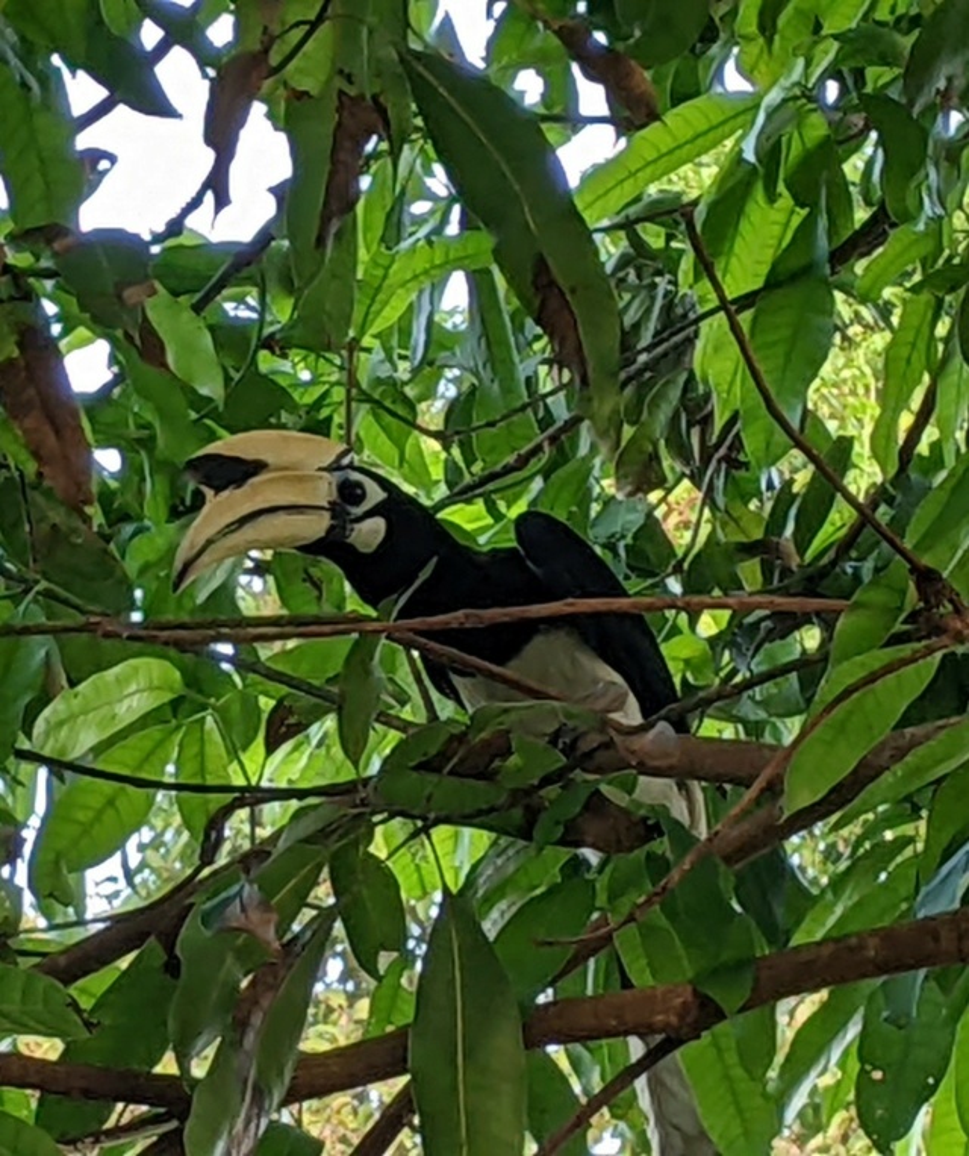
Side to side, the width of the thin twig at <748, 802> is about one centimetre.
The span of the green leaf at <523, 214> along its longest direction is twenty-eight centimetres.
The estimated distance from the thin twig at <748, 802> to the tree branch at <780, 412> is twenty-six centimetres.
